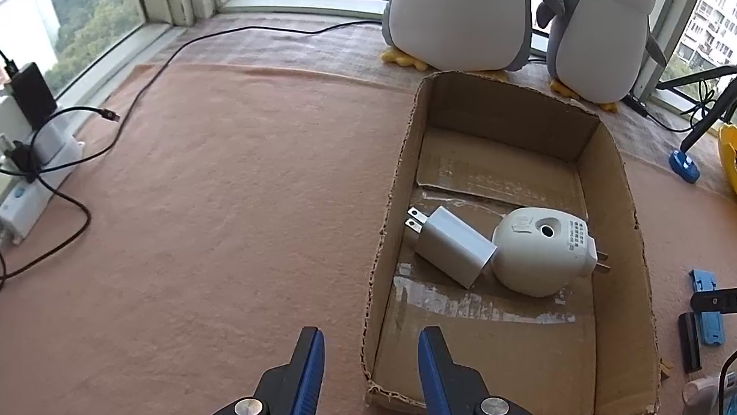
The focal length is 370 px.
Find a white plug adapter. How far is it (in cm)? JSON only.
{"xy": [450, 244], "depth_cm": 22.1}
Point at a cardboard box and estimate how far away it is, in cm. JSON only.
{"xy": [487, 149], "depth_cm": 31.6}
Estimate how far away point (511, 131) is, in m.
0.31
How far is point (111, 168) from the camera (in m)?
0.30
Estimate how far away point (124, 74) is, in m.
0.39
